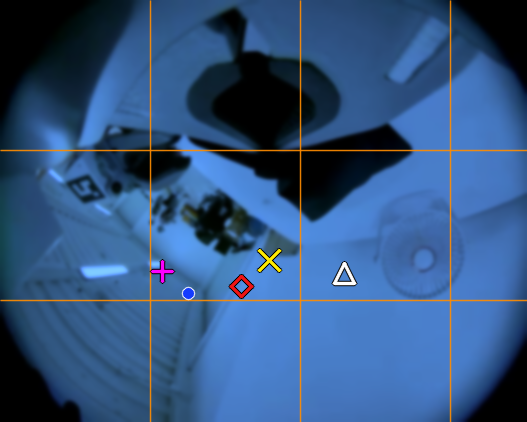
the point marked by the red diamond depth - 123 cm
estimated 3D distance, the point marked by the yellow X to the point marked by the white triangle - 73 cm
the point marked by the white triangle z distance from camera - 41 cm
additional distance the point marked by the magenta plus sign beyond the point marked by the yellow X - 223 cm
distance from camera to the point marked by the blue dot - 324 cm
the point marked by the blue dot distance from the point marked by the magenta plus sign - 117 cm
